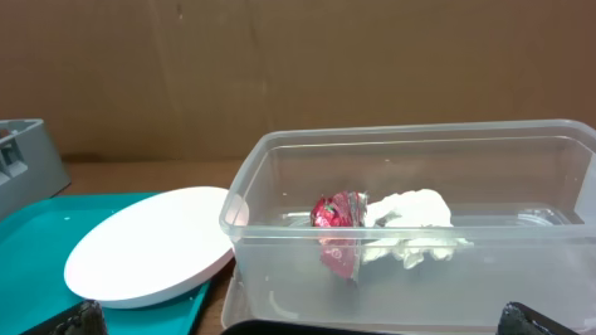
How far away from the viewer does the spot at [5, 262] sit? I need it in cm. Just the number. 44.9
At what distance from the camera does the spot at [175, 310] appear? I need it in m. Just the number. 0.355
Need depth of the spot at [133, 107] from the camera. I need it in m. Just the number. 0.650
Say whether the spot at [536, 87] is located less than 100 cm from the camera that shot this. yes
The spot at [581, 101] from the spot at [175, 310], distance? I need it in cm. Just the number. 56.7
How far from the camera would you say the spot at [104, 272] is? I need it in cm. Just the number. 39.9
